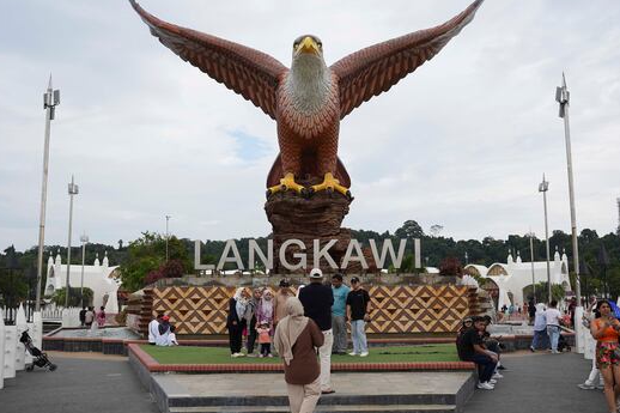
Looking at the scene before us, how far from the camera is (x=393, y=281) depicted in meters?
17.2

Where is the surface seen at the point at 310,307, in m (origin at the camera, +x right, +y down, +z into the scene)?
(0.01, 1.25, 7.68)

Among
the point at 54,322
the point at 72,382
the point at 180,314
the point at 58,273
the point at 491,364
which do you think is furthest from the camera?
the point at 58,273

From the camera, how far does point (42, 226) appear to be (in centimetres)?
2442

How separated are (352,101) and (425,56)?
2840mm

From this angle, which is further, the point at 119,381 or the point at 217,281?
the point at 217,281

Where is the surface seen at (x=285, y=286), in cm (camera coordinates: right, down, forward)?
(-37, 120, 923)

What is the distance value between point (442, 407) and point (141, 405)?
399cm

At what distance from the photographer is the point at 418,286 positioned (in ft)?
55.3

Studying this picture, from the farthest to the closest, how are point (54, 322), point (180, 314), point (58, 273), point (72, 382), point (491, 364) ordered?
1. point (58, 273)
2. point (54, 322)
3. point (180, 314)
4. point (72, 382)
5. point (491, 364)

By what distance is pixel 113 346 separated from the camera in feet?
57.1

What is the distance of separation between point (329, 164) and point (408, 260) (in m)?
21.7

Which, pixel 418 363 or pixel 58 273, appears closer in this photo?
pixel 418 363

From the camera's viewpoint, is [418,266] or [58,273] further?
[58,273]

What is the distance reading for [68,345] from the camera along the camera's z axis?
18397 millimetres

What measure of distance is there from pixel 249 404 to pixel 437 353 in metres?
5.21

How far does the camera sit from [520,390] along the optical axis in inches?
360

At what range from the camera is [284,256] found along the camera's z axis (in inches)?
714

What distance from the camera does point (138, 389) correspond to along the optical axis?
32.1ft

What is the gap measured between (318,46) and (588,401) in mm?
12523

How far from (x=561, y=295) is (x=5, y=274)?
4909 centimetres

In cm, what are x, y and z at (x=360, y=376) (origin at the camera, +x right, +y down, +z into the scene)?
(74, 246, 890)

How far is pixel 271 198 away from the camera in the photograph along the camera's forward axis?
19.2m
